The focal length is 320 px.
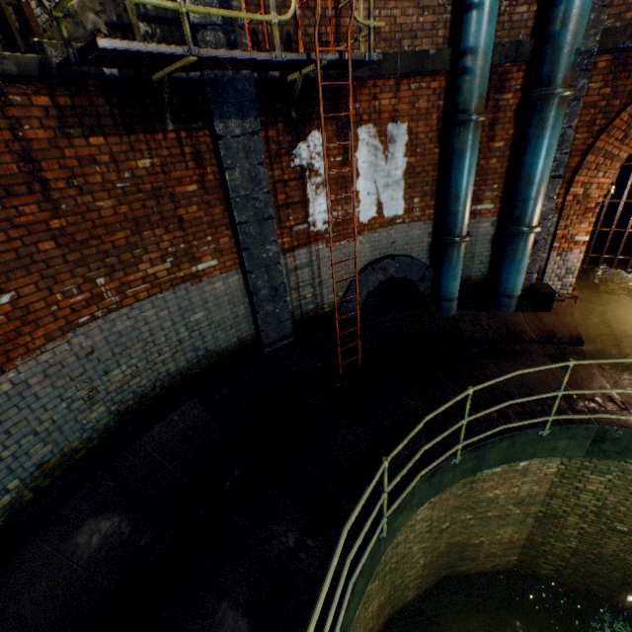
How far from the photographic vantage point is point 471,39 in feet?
15.3

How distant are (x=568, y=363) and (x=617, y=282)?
22.3ft

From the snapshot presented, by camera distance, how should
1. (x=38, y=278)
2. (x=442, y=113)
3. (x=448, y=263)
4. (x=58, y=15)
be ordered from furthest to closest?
(x=448, y=263) → (x=442, y=113) → (x=38, y=278) → (x=58, y=15)

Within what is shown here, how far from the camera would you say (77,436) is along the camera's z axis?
12.9ft

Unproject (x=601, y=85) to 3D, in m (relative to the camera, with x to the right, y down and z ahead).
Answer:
(4.73, -3.81, 5.23)

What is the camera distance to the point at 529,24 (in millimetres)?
4988

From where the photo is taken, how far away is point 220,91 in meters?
4.05

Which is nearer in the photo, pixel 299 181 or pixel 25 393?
pixel 25 393

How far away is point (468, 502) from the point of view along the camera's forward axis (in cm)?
586

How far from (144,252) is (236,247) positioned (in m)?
1.38

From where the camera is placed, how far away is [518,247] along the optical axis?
6129mm

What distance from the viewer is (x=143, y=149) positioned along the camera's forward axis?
3854mm

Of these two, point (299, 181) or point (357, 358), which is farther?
point (357, 358)

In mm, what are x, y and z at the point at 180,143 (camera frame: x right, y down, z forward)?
(-1769, -2245, 4117)

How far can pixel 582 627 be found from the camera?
24.4ft

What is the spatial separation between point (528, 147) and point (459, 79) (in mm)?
1668

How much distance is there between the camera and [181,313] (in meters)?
4.79

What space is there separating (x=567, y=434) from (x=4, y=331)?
712 cm

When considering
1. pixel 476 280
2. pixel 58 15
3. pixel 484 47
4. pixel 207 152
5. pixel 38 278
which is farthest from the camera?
pixel 476 280

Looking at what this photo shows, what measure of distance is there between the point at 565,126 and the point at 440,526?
7465mm

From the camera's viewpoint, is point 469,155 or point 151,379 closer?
point 151,379

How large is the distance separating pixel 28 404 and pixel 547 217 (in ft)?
28.3

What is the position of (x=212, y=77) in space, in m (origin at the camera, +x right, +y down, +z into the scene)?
(-1.29, -2.98, 3.95)
